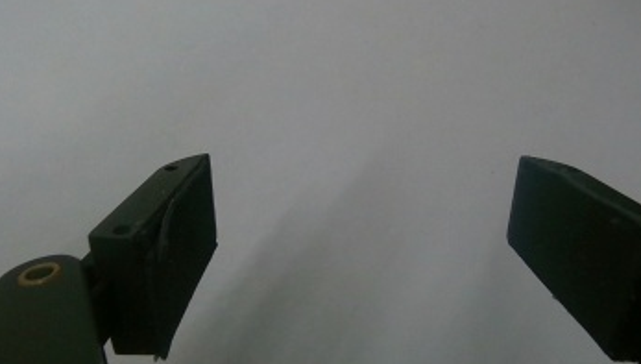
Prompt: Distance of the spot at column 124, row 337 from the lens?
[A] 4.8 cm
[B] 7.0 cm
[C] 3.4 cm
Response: B

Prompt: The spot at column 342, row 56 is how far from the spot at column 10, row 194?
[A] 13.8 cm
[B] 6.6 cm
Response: A

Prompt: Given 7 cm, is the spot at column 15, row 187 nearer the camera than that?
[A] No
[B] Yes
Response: A

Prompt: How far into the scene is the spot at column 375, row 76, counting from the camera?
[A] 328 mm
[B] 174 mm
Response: B

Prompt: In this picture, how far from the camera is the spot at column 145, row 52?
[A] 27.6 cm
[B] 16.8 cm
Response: B

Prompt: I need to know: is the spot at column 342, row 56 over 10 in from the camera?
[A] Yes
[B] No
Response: B

